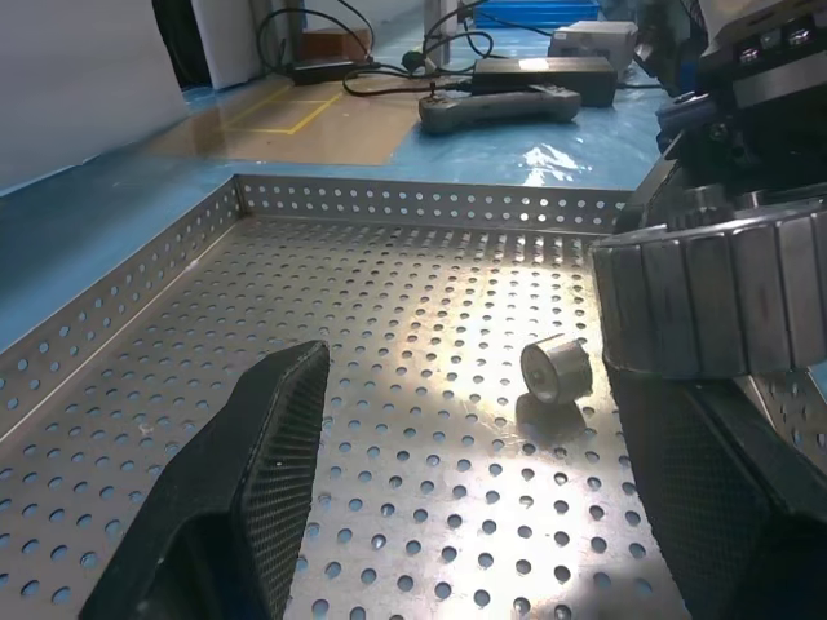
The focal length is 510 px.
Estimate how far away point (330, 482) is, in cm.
23.0
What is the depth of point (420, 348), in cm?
30.8
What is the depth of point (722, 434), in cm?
6.7
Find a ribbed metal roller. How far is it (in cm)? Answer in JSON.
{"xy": [721, 300], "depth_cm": 7.5}
